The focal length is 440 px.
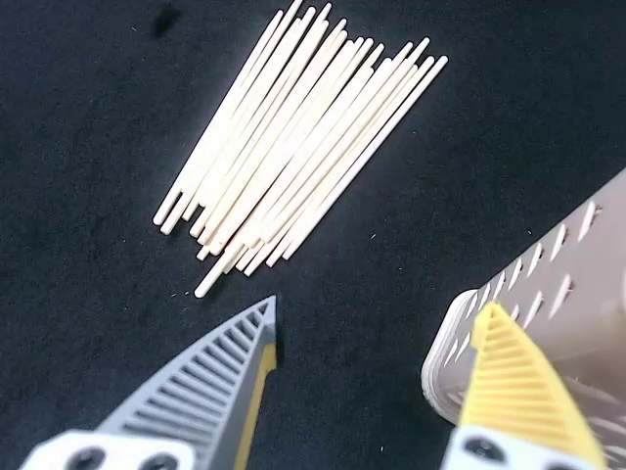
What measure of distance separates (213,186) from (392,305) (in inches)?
5.16

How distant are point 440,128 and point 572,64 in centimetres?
11.3

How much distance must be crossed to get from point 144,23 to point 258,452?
291 mm

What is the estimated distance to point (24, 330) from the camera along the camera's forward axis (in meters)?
0.257

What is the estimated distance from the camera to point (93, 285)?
0.264m

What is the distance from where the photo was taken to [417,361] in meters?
0.247

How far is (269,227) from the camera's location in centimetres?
26.9

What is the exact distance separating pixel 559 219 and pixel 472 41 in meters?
0.138

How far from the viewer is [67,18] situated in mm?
319

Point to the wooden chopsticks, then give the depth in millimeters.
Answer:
[294, 147], 286 millimeters

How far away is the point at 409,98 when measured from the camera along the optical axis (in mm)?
298

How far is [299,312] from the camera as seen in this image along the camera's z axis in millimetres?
255

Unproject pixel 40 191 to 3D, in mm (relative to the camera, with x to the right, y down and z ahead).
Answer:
(-166, -24, 284)

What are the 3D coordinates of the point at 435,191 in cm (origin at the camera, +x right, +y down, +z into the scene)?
(8.3, -2.4, 27.7)

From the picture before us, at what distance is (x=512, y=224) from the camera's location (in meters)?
0.272
